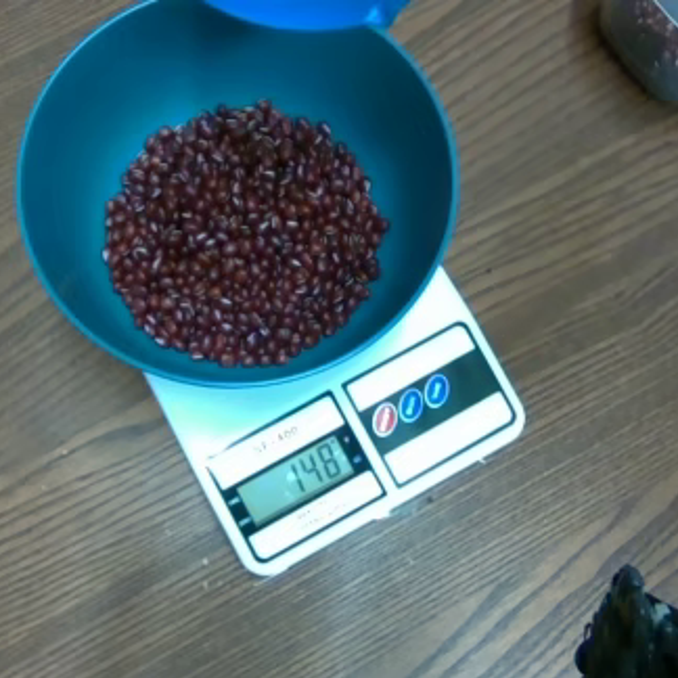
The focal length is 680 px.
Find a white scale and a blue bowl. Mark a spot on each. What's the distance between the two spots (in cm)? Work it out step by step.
White scale: pixel (321, 448), depth ≈ 32.1 cm
Blue bowl: pixel (176, 59), depth ≈ 29.9 cm
Difference across the image ≈ 18.6 cm
Depth difference = 32.1 - 29.9 = 2.2 cm
Straight-line distance = √(difference across the image² + depth difference²) = √(18.6² + 2.2²) = 18.7 cm
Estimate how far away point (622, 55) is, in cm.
37.0
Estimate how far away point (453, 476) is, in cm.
33.5
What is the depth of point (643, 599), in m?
0.087
